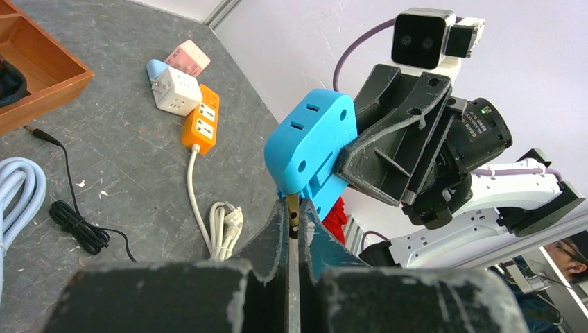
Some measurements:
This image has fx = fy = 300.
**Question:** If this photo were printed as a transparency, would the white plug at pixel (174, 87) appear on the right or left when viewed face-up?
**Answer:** left

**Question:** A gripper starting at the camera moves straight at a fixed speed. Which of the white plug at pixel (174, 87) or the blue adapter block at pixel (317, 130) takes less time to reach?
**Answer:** the blue adapter block

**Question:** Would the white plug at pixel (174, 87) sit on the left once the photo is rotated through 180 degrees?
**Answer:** no

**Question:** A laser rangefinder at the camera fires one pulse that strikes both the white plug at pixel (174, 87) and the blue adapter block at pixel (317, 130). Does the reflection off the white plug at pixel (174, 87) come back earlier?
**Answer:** no

